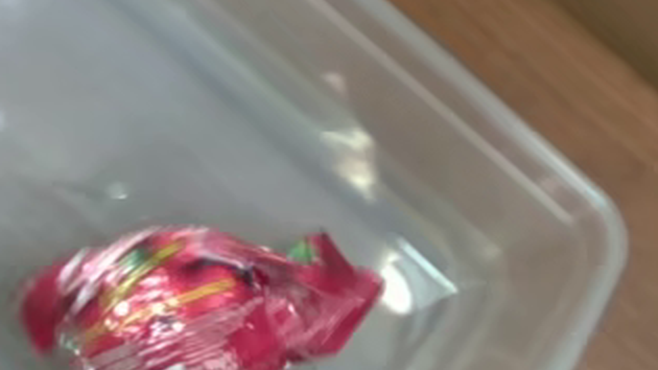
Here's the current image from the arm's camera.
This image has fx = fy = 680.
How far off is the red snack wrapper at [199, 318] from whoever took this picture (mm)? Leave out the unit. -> 246
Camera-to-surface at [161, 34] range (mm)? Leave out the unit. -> 328
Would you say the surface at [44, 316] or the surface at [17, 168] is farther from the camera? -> surface at [17, 168]
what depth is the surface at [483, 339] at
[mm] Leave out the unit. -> 307
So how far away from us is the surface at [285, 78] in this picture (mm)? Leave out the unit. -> 317
